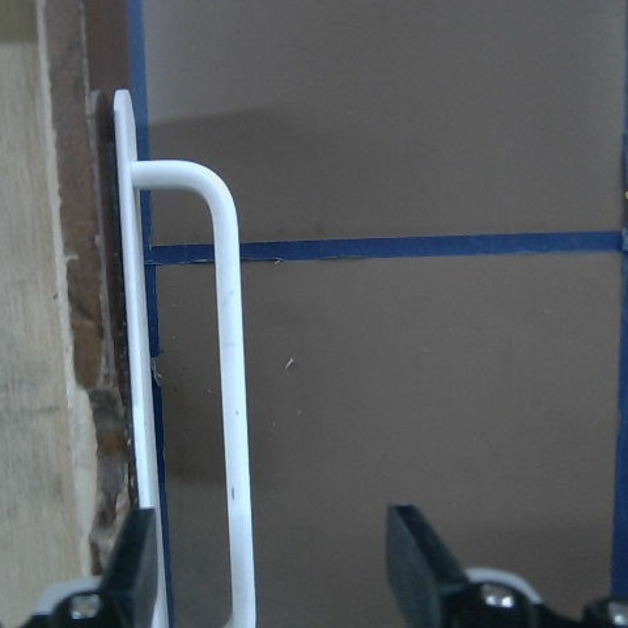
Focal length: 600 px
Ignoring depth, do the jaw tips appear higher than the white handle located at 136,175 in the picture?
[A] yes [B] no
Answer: B
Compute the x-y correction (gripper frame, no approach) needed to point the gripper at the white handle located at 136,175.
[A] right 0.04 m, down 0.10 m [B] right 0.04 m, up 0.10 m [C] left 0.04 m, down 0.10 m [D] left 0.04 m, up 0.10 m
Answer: D
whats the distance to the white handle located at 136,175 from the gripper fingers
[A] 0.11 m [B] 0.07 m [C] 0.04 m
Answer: A
